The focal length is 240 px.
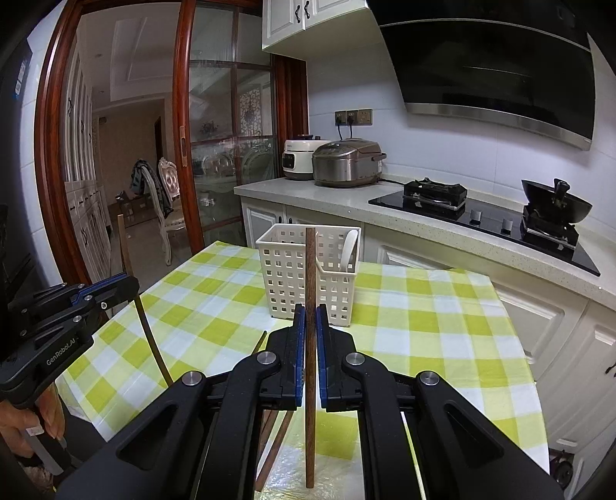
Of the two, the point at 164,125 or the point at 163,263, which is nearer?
the point at 163,263

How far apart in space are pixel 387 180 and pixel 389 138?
234mm

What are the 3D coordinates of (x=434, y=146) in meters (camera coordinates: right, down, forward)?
(0.595, -0.515, 0.940)

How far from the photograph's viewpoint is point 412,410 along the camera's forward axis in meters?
0.06

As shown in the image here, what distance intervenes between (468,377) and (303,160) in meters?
1.15

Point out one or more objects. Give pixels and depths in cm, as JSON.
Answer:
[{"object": "table", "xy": [422, 307], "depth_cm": 41.0}]

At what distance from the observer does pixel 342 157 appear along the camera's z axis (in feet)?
3.02

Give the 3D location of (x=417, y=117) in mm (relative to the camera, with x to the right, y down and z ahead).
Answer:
(525, -671, 934)

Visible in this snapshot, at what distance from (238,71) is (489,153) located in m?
1.43

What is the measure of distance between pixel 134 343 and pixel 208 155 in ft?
3.71

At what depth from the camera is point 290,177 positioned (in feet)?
4.16

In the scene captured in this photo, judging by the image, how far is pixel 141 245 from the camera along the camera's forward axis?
273.3 centimetres

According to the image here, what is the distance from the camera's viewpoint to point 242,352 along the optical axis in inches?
13.08

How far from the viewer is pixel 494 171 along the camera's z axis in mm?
769

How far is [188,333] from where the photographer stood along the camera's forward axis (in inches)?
14.29

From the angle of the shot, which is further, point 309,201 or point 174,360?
point 309,201

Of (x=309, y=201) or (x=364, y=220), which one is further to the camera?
(x=309, y=201)

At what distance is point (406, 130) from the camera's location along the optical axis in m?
1.01
